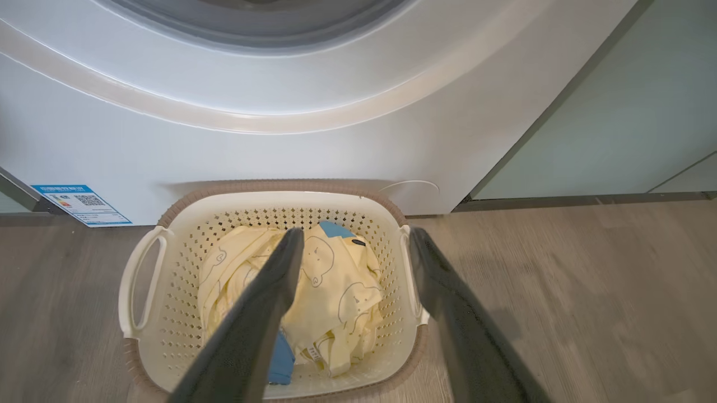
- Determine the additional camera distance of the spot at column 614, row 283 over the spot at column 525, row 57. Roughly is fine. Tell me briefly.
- Around 0.28 meters deeper.
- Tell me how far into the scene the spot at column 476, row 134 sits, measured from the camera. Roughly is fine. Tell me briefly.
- I'd say 0.31 meters.
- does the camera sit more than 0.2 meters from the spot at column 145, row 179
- yes
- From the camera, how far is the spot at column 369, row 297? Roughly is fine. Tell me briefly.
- Depth: 0.33 meters.
